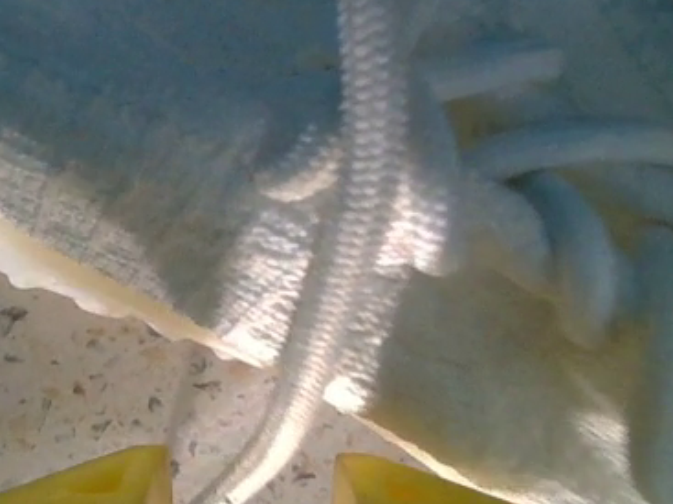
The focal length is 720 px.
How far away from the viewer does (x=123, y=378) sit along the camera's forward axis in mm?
110

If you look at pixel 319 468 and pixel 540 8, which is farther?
pixel 319 468

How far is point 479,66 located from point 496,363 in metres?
0.033

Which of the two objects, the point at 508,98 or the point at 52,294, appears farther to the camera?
the point at 52,294

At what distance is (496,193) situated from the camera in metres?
0.072

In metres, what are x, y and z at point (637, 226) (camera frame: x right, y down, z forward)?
(0.032, -0.003, 0.081)

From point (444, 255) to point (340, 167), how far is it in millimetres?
13

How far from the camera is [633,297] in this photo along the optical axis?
7.8 centimetres

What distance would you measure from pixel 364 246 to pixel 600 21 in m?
0.051

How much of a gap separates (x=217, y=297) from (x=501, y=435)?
37 millimetres

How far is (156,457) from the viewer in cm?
8.4

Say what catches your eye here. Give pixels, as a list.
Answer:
- lace strand [362, 193]

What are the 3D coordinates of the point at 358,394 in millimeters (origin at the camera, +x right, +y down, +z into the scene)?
(2, 16, 82)

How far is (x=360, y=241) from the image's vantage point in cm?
6.8

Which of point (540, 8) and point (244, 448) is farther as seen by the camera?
point (244, 448)

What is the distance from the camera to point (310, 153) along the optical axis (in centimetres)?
6.5

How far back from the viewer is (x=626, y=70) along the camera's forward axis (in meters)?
0.098

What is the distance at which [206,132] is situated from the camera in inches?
2.61
